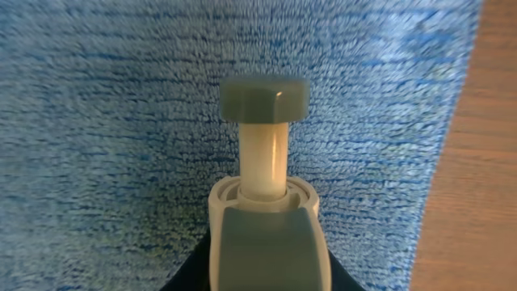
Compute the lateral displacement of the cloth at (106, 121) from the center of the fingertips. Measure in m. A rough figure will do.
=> Around 0.06 m to the left.
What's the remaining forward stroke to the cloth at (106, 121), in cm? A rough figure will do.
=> Around 2 cm to go.
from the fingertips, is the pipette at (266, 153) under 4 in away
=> Yes
